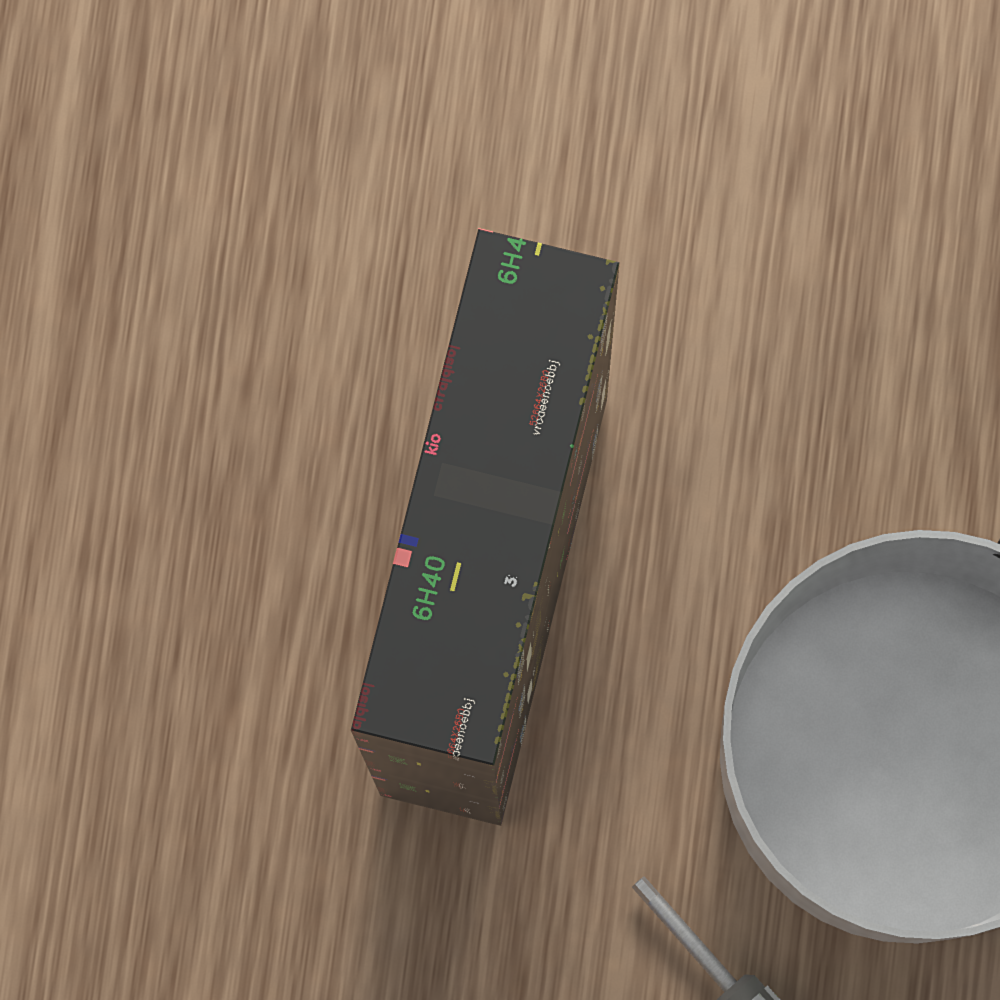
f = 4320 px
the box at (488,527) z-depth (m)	1.59
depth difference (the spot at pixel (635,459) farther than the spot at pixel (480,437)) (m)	0.31
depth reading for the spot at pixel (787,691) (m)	1.88
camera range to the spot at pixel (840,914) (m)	1.78
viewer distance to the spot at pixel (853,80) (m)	1.93
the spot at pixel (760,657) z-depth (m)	1.89
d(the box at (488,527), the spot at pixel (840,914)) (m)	0.29
